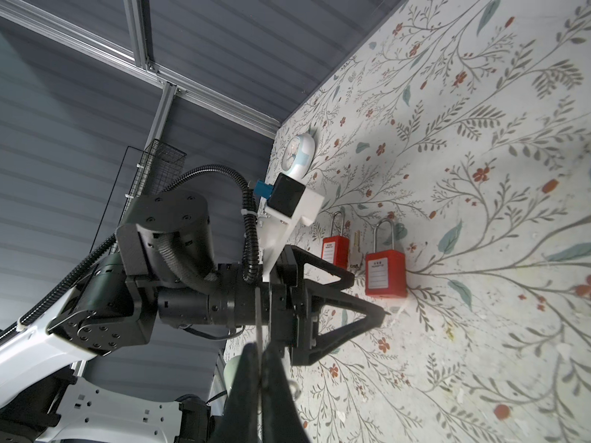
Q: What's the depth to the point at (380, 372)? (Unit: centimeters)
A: The depth is 27.8 centimeters.
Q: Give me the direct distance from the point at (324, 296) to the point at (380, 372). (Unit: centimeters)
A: I'd say 13.2 centimeters.
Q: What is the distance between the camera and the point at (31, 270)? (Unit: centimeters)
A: Maybe 55.7 centimeters.
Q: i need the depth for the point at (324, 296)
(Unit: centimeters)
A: Roughly 20.7 centimeters.
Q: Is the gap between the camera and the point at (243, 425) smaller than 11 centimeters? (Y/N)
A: Y
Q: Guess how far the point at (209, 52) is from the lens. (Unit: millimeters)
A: Around 633 millimeters.
